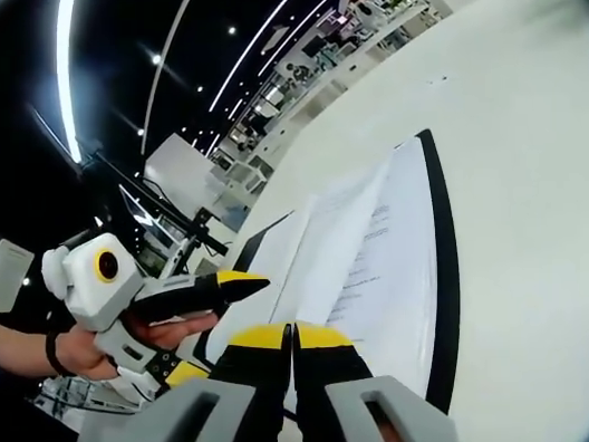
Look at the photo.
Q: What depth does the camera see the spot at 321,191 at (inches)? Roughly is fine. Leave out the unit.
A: 16
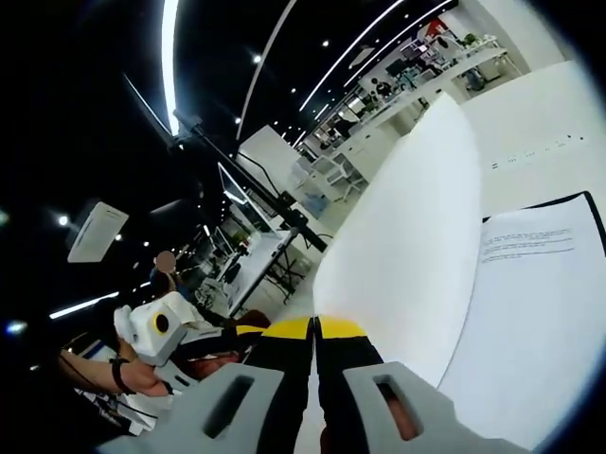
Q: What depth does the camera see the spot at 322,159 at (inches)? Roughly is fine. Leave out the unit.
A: 123
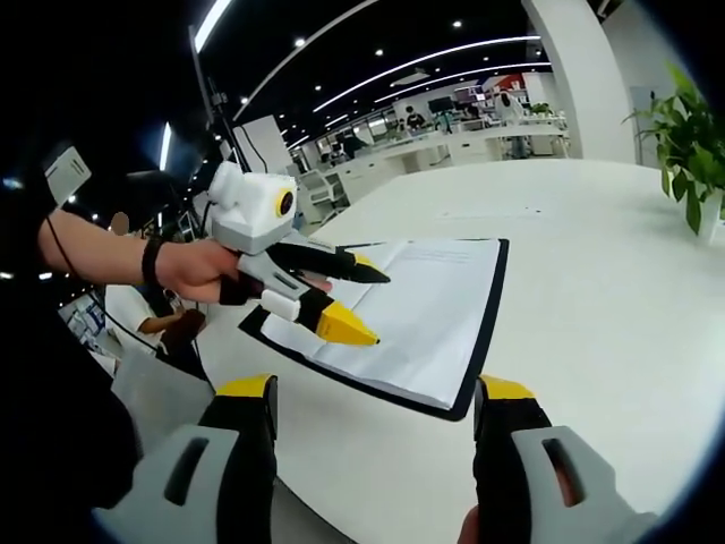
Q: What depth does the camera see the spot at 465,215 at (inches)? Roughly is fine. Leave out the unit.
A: 20
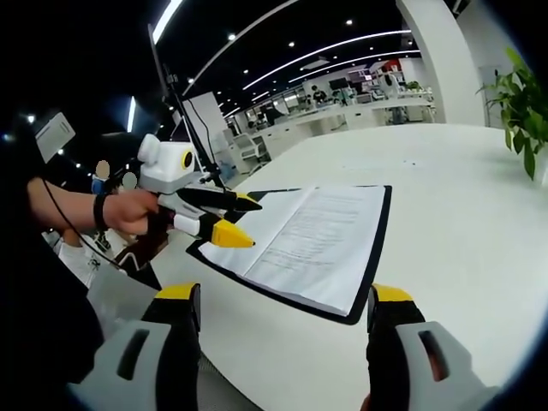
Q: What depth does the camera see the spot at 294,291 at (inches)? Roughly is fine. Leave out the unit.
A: 9
